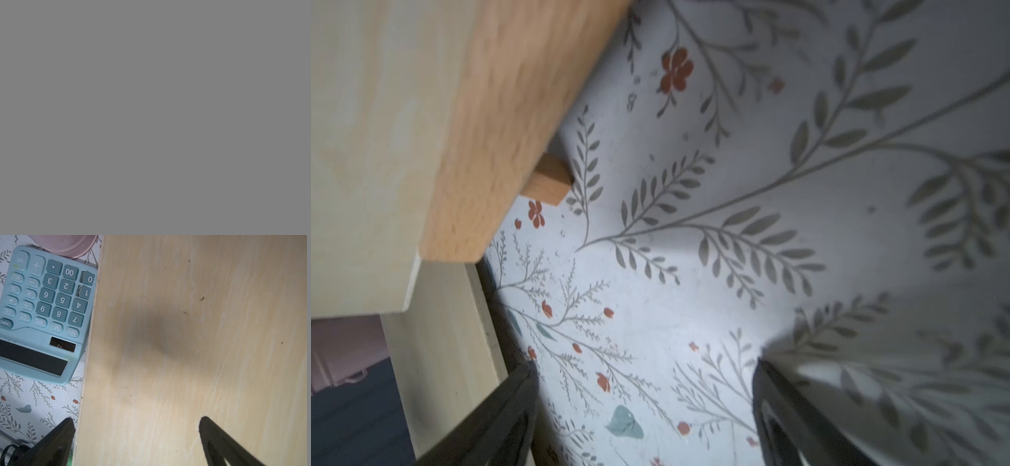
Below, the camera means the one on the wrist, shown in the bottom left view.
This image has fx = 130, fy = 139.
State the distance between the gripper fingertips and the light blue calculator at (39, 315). Approx. 17.1cm.
